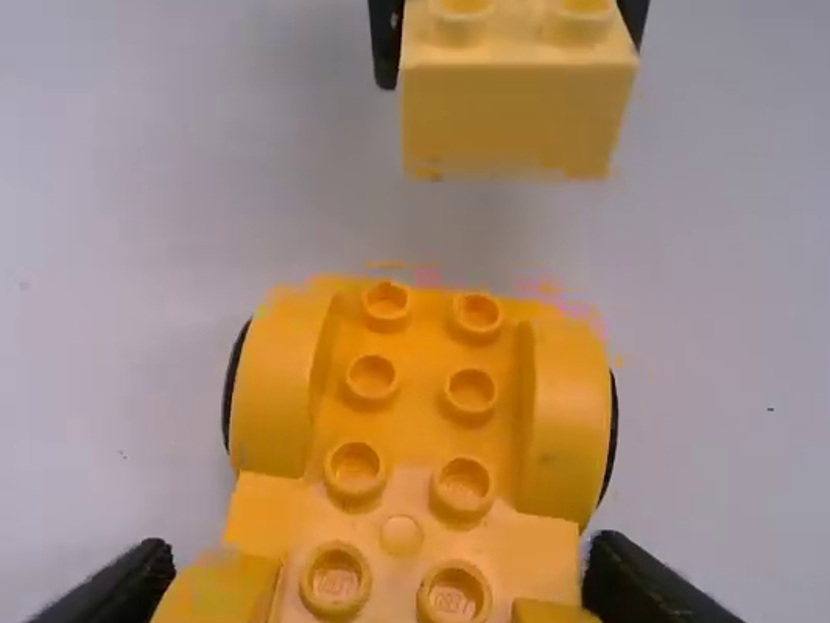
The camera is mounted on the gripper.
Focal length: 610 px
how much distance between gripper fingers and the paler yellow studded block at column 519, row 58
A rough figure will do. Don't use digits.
eight centimetres
